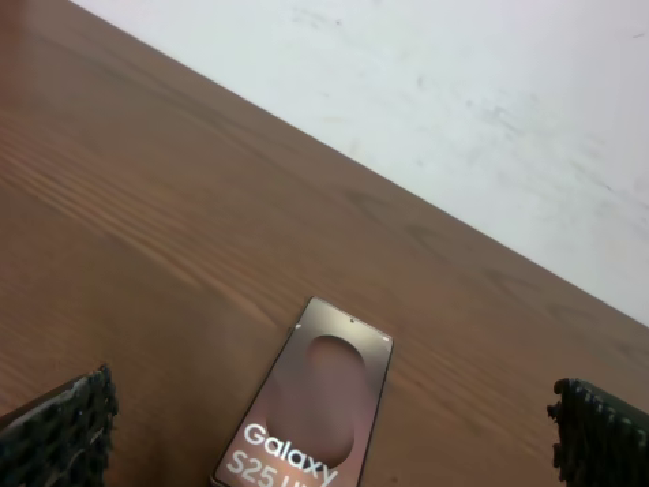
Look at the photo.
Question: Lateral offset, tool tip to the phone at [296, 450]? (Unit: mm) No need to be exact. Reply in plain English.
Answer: From here, 28 mm left.

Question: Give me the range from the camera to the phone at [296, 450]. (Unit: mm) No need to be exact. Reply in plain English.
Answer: About 248 mm.

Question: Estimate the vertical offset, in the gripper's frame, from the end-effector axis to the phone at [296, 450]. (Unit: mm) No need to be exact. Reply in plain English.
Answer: 140 mm down.

